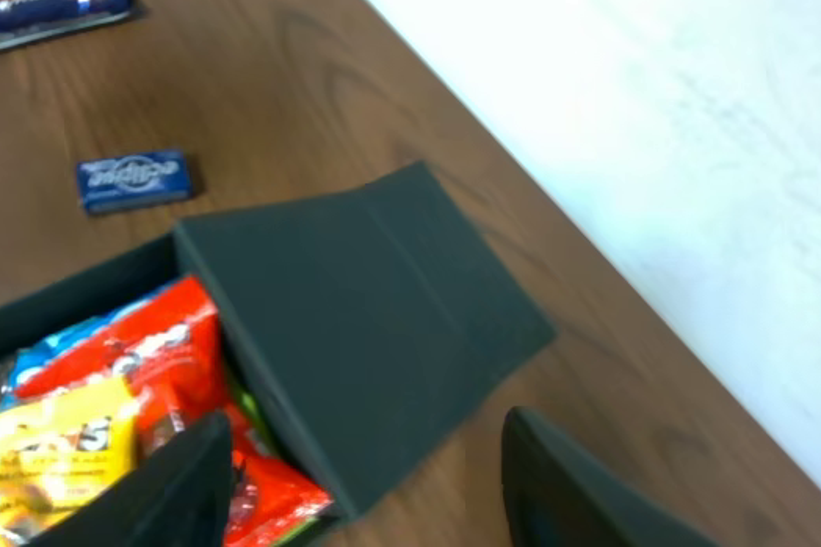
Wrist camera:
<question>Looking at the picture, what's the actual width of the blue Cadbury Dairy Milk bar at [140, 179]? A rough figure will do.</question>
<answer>The width across the blue Cadbury Dairy Milk bar at [140, 179] works out to 4 centimetres.</answer>
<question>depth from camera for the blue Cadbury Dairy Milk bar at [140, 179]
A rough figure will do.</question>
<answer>The z-distance from the camera to the blue Cadbury Dairy Milk bar at [140, 179] is 38 centimetres.</answer>
